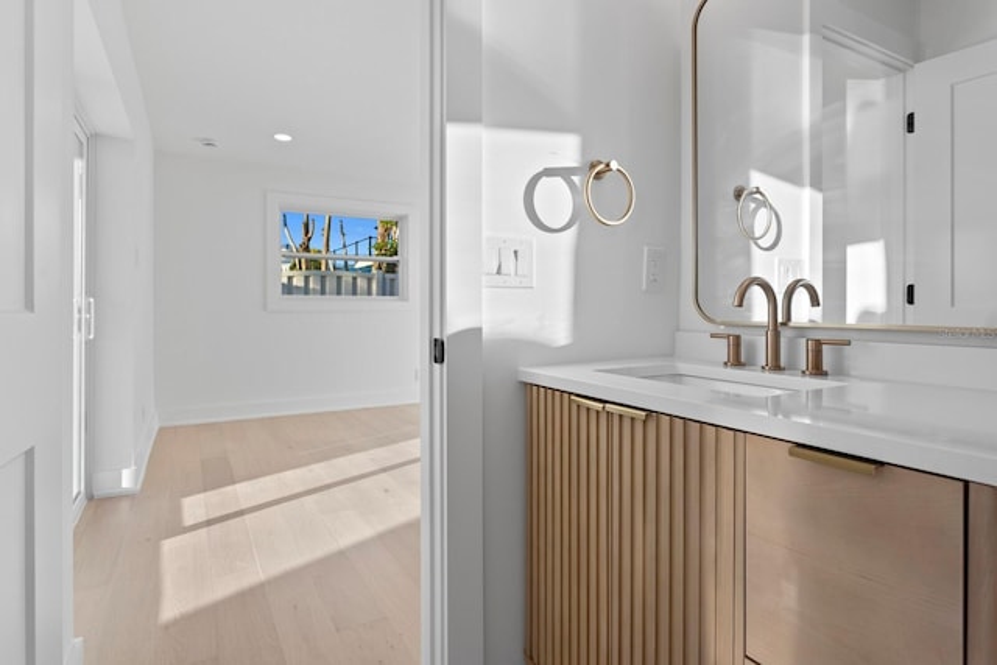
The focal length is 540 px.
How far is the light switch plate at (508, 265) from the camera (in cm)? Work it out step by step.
Endpoints: (508, 237), (508, 288)
Physical span ≈ 12.3 cm
Span in the image = 288 − 237 = 51 px
Distance from the camera = focal length × physical span / span in the image = 540 × 12.3 / 51 = 130.2 cm
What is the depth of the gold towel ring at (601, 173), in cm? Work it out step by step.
Endpoints: (610, 159), (610, 227)
Physical span ≈ 17.2 cm
Span in the image = 227 − 159 = 68 px
Distance from the camera = focal length × physical span / span in the image = 540 × 17.2 / 68 = 136.6 cm
